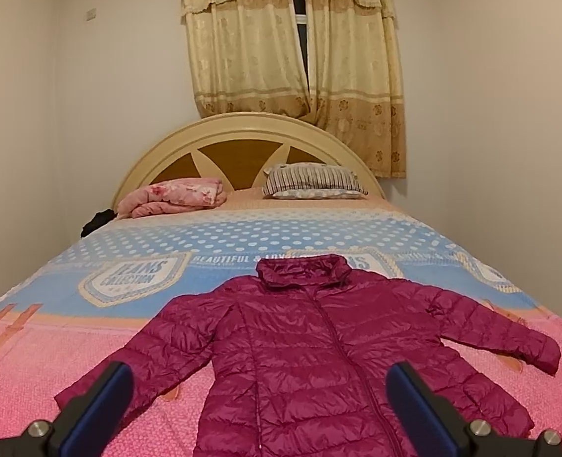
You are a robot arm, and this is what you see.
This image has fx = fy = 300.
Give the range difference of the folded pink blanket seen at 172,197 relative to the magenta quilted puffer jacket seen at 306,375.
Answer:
Approx. 1.11 metres.
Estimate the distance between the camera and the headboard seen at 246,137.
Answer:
Approx. 1.94 metres.
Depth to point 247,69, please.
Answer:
Approx. 1.84 metres.
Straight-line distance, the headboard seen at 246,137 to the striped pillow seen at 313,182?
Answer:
Approx. 0.56 metres.
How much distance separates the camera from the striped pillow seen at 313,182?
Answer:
Approx. 1.77 metres.
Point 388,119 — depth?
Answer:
Approx. 1.93 metres.
